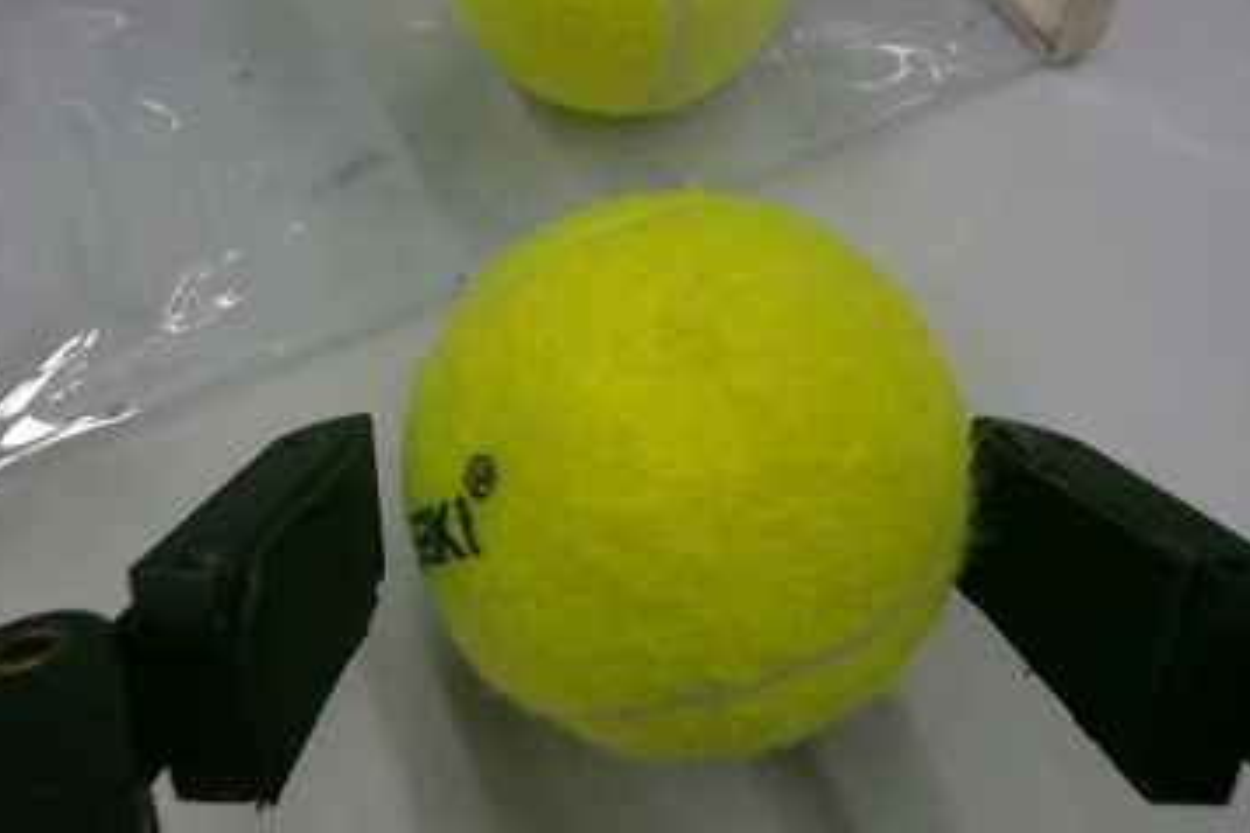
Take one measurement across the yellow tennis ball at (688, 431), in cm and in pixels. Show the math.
Physical size ≈ 5.4 cm
Endpoints: (688, 194), (688, 757)
Size in the image = 757 - 194 = 563 px
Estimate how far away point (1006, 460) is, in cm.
8.3
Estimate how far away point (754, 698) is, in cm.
6.9
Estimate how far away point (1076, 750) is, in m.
0.112
